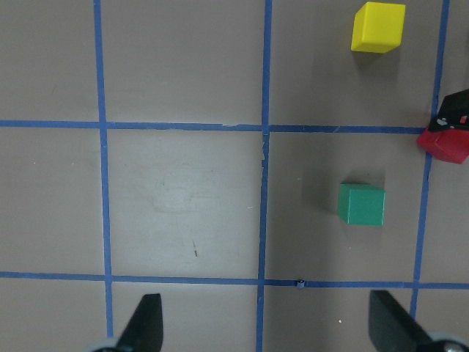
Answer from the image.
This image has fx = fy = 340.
Please estimate how far the red block located at (448,146) lies ahead of the gripper tips along its pointing axis.
Something like 29.3 centimetres.
With respect to the gripper, is the red block located at (448,146) located on the left or on the right?
Right for the red block located at (448,146).
